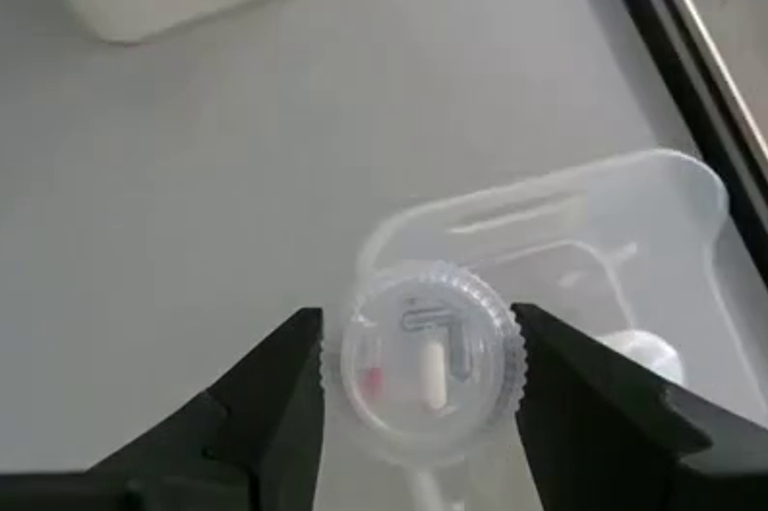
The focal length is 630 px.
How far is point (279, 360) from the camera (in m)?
0.082
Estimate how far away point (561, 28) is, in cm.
33.5
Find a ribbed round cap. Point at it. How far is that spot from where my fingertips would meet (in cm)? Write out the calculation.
Where the fingertips would meet: at (426, 337), depth ≈ 10.9 cm
Ribbed round cap: at (345, 370), depth ≈ 9.4 cm
Forward = object depth − fingertip depth = 9.4 − 10.9 = -1.5 cm
Right of the fingertips ≈ -1.4 cm
Down from the fingertips ≈ 0.2 cm
Distance = √(forward² + right² + down²) = √((-1.5)² + (-1.4)² + 0.2²) = 2.1 cm
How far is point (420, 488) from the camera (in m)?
0.260
